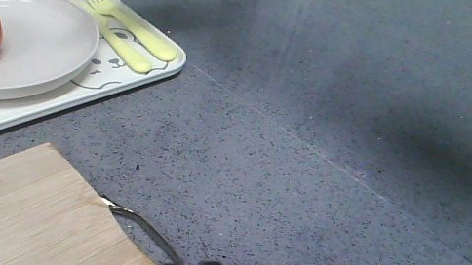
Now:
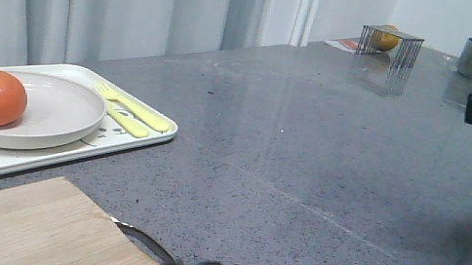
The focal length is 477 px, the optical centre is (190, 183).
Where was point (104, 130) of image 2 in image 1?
[99, 62]
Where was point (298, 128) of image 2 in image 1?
[329, 45]
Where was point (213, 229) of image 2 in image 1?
[225, 205]
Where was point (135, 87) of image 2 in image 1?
out of view
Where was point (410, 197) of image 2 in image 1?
[455, 143]
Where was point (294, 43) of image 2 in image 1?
out of view
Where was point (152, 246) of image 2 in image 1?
[154, 235]
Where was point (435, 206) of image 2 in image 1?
out of view
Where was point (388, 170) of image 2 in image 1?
[432, 105]
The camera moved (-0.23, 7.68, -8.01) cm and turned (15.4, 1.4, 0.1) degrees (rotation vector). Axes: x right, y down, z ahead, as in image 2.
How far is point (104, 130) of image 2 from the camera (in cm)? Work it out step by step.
Same point in image 1: (99, 62)
Lens distortion: small
Corrected for the turn = (99, 62) rotated by (-15.4, -1.4, -0.1) degrees = (90, 193)
Parallax in y = 193 − 130 = 63 px
Pixels from centre = 193 − 183 = 10 px
Depth = (focal length × move down − pixels from centre × move ahead) ÷ parallax = (477 × 7.68 − 10 × (-8.01)) ÷ 63 = (3663.36 − (-80.1)) ÷ 63 = 3743.46 ÷ 63 = 59.4 cm
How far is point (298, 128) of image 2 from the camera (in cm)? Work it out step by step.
Same point in image 1: (329, 45)
Lens distortion: small
Corrected for the turn = (329, 45) rotated by (-15.4, -1.4, -0.1) degrees = (311, 177)
Parallax in y = 177 − 128 = 49 px
Pixels from centre = 177 − 183 = -6 px
Depth = (focal length × move down − pixels from centre × move ahead) ÷ parallax = (477 × 7.68 − (-6) × (-8.01)) ÷ 49 = (3663.36 − 48.06) ÷ 49 = 3615.3 ÷ 49 = 73.8 cm
